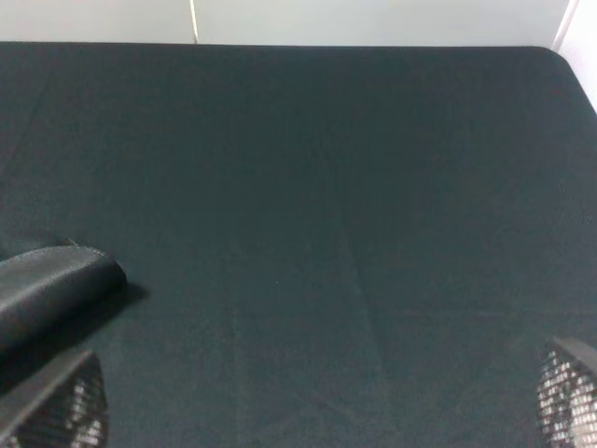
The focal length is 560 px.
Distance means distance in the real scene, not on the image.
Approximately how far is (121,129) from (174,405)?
11.67 inches

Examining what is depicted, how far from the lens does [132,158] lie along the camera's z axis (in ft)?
1.71

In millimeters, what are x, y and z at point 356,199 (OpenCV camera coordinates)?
(53, -25, 492)

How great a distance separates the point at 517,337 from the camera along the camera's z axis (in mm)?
400

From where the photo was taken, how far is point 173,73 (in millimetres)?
619

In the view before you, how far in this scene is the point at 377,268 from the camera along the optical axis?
0.44 meters

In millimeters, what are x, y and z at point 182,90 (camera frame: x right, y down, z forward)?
(-121, -146, 599)

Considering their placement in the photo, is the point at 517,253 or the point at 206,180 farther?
the point at 206,180

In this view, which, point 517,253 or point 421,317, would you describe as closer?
point 421,317

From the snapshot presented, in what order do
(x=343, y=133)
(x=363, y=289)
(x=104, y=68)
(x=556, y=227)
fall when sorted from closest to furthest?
(x=363, y=289)
(x=556, y=227)
(x=343, y=133)
(x=104, y=68)

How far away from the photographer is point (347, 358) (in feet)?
1.26

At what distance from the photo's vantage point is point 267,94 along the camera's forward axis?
1.964 feet

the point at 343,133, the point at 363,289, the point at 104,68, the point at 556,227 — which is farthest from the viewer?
the point at 104,68

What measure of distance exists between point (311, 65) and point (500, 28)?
0.26m

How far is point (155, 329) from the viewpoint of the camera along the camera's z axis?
39.8cm

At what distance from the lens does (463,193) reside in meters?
0.50

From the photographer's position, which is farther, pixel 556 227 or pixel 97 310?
pixel 556 227

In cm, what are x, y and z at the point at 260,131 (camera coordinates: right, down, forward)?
(-3.5, -9.5, 55.6)

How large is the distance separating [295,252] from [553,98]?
0.35 meters

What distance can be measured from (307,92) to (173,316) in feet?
1.00

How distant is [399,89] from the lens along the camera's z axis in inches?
24.09

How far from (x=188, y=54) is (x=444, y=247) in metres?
0.38

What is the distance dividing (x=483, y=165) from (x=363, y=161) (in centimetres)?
11.2
